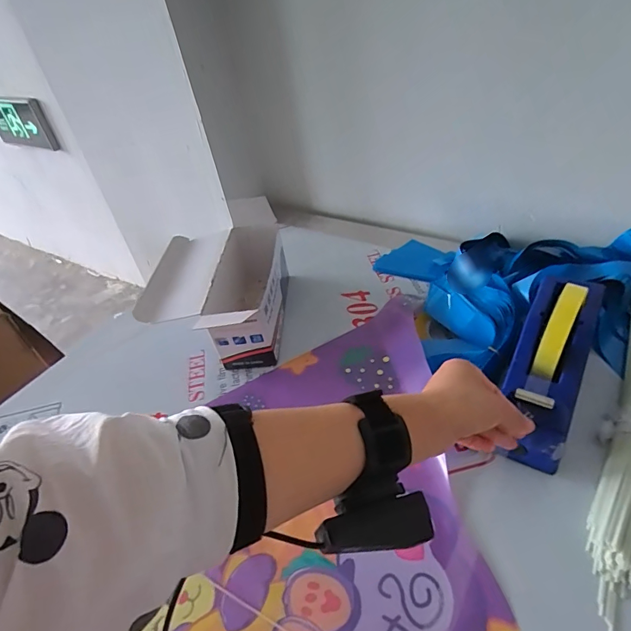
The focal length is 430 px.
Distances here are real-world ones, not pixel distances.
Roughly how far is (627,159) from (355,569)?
98.6 cm

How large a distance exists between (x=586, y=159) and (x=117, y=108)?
1.09 meters

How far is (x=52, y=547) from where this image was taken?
0.15m

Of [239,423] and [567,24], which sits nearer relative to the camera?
[239,423]

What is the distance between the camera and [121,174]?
4.568 feet

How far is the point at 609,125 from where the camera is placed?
0.87 m

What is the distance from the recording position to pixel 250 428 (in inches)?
8.96

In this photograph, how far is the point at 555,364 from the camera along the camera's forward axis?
425 mm

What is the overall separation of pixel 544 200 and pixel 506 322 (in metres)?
0.60

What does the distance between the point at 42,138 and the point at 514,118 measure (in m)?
1.39

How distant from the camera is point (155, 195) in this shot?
1462 millimetres

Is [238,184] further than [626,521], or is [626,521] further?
[238,184]

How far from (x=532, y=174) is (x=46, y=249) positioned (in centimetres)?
206.3

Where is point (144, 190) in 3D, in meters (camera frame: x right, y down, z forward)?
(-0.573, -0.418, 1.442)

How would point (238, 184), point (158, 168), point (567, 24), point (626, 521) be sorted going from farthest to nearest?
point (158, 168), point (238, 184), point (567, 24), point (626, 521)

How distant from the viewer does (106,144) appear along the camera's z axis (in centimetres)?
125.5

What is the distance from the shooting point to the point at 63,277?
6.039 ft

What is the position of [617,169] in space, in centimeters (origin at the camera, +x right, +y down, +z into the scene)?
(64.8, -31.4, 92.5)

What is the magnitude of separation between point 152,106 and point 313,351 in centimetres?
77.2

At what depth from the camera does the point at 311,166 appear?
3.384 ft

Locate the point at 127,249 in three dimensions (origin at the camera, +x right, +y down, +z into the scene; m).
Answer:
(-0.784, -0.276, 1.802)

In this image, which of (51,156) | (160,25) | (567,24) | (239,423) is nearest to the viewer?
(239,423)

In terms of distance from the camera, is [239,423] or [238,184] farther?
[238,184]
